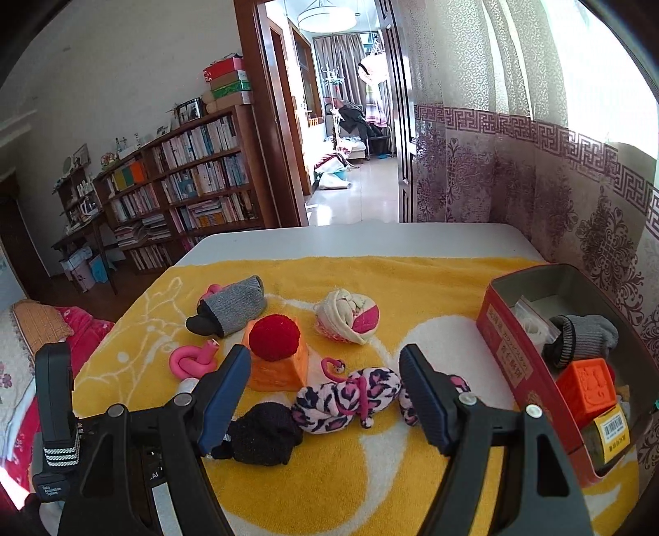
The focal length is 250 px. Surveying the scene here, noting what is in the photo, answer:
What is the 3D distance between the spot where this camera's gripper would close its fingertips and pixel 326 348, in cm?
14.8

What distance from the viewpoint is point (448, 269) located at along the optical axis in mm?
339

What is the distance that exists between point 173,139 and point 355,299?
175.3 cm

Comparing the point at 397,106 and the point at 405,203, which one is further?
the point at 405,203

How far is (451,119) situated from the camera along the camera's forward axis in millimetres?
381

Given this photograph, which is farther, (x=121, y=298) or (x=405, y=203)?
(x=121, y=298)

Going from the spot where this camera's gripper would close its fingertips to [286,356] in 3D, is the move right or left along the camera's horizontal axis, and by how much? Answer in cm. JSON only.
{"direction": "left", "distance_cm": 3.2}

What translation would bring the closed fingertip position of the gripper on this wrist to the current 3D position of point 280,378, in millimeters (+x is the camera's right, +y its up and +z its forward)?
(-42, -54, 93)

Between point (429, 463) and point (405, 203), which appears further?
point (405, 203)

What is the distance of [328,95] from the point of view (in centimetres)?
339.7

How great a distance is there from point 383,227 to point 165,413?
0.499 m

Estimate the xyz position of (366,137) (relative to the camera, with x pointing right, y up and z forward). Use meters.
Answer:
(0.726, 2.450, 3.776)

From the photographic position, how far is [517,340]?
17.5 centimetres

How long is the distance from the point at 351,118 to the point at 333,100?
1.553ft

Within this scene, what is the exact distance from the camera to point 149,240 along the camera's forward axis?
5.758 feet

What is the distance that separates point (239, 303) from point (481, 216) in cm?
51.4

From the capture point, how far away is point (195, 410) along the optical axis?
2.66 inches

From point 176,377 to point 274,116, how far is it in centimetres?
156.4

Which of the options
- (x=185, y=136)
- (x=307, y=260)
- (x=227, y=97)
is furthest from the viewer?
(x=185, y=136)

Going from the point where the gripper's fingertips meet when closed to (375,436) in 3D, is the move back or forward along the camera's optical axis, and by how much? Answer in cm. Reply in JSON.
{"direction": "forward", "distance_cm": 5.4}

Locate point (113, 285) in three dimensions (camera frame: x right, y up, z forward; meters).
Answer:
(-2.028, -0.035, 1.815)

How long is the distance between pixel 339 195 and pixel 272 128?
152.5 cm

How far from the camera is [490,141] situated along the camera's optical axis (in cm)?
36.5

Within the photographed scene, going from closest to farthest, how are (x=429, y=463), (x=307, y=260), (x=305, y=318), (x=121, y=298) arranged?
1. (x=429, y=463)
2. (x=305, y=318)
3. (x=307, y=260)
4. (x=121, y=298)

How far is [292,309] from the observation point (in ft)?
1.094

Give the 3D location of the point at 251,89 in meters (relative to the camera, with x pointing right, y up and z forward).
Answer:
(-0.447, 1.174, 1.171)

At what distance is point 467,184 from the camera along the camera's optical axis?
17.30 inches
